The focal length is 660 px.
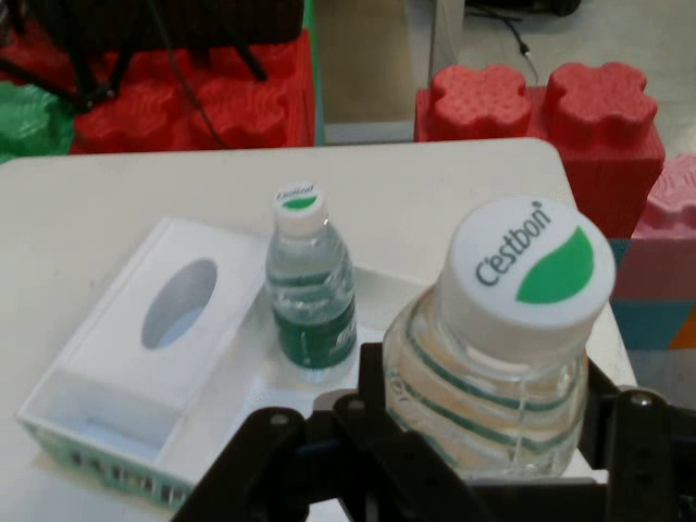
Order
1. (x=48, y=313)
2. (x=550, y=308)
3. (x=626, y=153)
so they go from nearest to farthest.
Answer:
(x=550, y=308), (x=48, y=313), (x=626, y=153)

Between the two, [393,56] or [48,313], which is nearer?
[48,313]

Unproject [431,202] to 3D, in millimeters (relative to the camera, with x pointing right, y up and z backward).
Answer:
(82, 58, -654)

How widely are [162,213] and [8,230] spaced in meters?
0.150

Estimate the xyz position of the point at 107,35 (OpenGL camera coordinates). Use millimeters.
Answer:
(-310, 290, -852)

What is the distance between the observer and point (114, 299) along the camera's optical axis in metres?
0.492

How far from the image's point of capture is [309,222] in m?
0.390

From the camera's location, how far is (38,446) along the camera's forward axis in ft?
1.657

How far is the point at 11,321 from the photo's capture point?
0.582m

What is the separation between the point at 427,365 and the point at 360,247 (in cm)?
47.2

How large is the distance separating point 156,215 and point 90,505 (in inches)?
11.27

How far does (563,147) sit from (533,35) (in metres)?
1.145

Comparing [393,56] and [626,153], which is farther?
[393,56]

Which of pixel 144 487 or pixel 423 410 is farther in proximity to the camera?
pixel 144 487

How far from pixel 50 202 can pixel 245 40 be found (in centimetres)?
34.9

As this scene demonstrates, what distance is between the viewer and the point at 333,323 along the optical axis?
1.485 feet

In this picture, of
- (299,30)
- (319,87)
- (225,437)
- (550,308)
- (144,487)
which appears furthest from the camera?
(319,87)

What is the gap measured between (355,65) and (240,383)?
1407mm

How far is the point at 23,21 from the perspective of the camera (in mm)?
898

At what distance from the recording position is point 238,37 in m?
0.852

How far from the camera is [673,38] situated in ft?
5.893

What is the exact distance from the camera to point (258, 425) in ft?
0.426

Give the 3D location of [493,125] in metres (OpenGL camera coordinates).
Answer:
(0.176, 0.165, -0.805)
